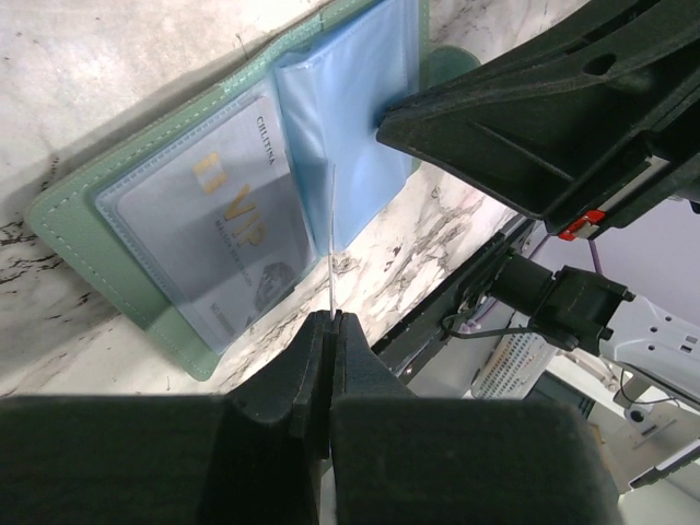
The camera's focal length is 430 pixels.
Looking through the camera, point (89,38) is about 92 millimeters away.
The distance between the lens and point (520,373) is 956 millimeters.
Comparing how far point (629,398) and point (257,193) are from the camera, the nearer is point (257,193).
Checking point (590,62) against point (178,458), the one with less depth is point (178,458).
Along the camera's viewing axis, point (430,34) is 190 millimeters out.
